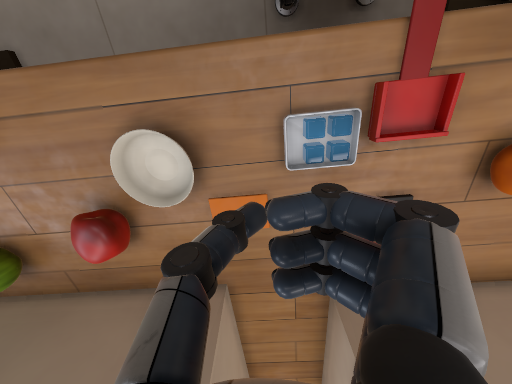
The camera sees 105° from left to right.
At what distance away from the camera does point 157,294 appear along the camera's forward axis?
74 mm

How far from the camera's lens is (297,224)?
8.5cm

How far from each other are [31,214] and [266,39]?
634 mm

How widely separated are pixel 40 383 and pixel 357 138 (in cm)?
77.1

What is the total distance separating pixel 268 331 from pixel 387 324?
0.751 m

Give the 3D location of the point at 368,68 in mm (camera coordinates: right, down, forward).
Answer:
(184, -202, 323)

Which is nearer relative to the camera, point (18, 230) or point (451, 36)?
point (451, 36)

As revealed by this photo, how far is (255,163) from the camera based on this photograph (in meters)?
0.397

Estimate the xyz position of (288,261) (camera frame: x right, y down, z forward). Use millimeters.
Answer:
(15, 33, 93)

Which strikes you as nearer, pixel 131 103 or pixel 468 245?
pixel 131 103

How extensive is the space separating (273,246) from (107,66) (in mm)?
416

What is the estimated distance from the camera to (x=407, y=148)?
0.379 m

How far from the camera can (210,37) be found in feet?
2.862

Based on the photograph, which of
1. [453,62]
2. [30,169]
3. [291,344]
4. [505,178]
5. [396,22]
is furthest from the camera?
[291,344]

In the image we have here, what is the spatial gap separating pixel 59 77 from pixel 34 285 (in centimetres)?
60.5

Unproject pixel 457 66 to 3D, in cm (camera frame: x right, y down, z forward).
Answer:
(32.7, -20.3, 31.9)

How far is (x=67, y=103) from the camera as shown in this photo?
13.91 inches

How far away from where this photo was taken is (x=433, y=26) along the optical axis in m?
0.291

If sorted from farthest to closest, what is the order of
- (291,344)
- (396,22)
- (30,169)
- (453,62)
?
(291,344) → (30,169) → (453,62) → (396,22)

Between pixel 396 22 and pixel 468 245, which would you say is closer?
pixel 396 22

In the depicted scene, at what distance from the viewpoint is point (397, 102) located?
1.105 ft

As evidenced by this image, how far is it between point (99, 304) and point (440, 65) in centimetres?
91.4

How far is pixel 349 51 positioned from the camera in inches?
12.32
